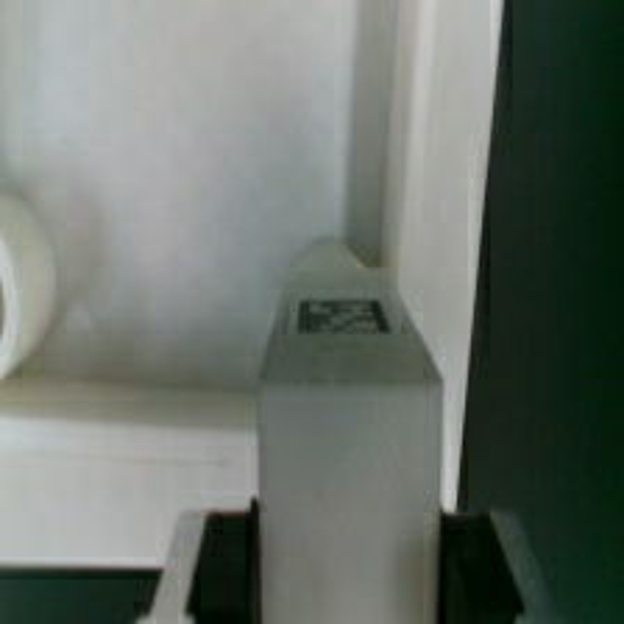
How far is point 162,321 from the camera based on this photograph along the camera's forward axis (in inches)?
6.29

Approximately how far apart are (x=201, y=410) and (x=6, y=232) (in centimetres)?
6.6

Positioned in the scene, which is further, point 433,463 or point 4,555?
point 4,555

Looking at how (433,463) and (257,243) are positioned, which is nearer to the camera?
(433,463)

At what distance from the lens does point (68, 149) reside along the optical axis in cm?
15.1

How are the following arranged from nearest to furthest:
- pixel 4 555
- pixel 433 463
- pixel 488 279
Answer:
1. pixel 433 463
2. pixel 4 555
3. pixel 488 279

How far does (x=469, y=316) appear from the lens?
0.484 feet

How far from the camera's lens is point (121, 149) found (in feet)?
0.501

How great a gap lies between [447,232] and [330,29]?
58mm

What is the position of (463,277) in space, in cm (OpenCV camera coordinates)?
(4.9, -0.6, 14.6)

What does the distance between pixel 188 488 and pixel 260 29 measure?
0.091 meters

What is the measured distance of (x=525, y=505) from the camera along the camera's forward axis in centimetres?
18.8

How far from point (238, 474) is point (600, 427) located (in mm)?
153

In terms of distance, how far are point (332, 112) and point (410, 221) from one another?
1.53 inches

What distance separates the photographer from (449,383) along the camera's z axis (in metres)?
0.149

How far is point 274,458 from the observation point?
2.71 inches

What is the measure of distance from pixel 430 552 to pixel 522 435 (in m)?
0.130

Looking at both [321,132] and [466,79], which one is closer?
[466,79]

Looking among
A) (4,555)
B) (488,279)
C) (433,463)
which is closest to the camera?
(433,463)

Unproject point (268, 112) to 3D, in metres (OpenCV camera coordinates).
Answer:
(-0.017, -0.039, 0.158)

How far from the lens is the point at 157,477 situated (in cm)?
14.0

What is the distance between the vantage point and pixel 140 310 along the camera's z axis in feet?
0.520

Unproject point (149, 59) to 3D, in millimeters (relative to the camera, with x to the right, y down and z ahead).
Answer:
(-57, -48, 151)
